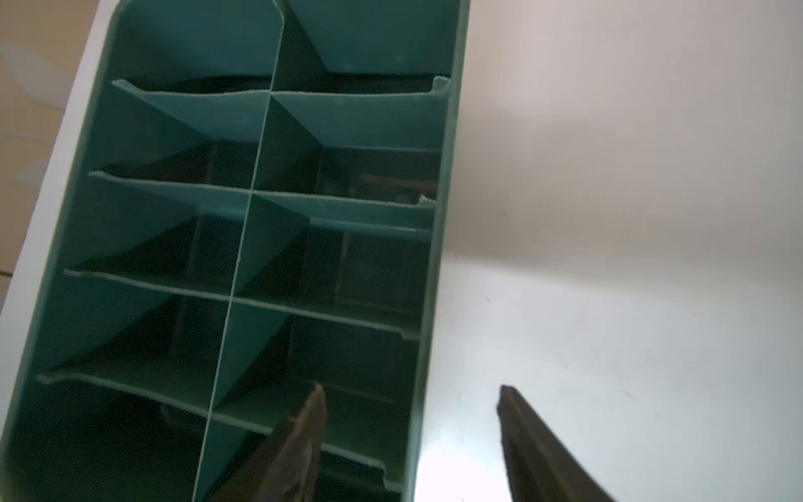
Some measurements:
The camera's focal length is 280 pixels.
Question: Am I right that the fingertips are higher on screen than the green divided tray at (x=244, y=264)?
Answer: No

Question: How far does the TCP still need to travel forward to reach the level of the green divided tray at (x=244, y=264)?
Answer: Approximately 84 mm

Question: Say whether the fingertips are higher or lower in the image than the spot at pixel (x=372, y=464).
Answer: Higher

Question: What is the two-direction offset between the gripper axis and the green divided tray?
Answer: Left 97 mm; up 3 mm

